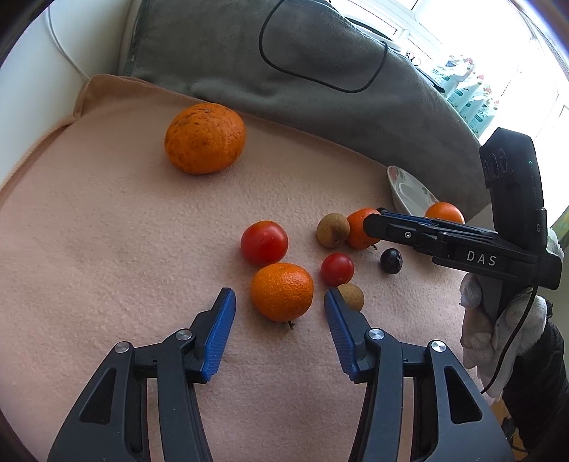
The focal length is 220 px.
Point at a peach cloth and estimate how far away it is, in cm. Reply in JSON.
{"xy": [117, 244], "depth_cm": 11.1}
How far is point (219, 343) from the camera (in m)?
0.083
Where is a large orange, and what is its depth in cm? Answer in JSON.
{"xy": [204, 140], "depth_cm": 14.5}
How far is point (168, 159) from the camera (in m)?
0.171
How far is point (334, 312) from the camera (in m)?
0.094
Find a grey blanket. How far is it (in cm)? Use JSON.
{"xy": [291, 63], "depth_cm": 20.6}
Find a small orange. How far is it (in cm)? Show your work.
Position in the image: (281, 288)
Opposite edges: (250, 292), (313, 292)
Apparent size = 313 - 250 = 63 px
Physical size ≈ 3.5 cm
Distance from the camera = focal length · physical size / apparent size = 220 · 3.5 / 63 = 12.2 cm
